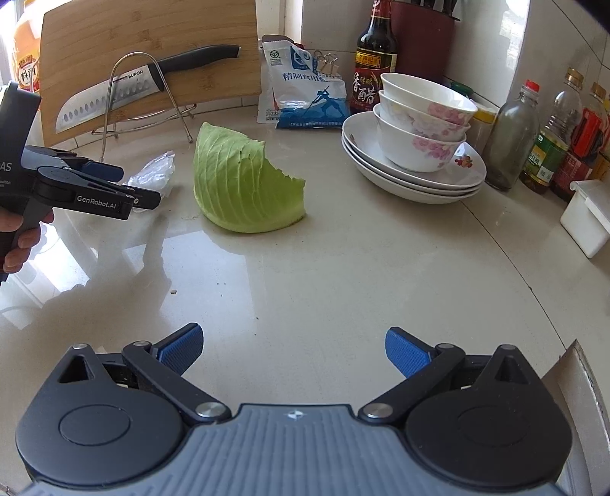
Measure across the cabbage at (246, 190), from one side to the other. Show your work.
Physical span ≈ 8.2 cm
Opposite edges: (235, 232), (261, 141)
Span in the image = √((261 - 235)² + (232 - 141)²) = 95 px
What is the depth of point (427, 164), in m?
0.263
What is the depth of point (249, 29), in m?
0.304
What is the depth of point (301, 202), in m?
0.255
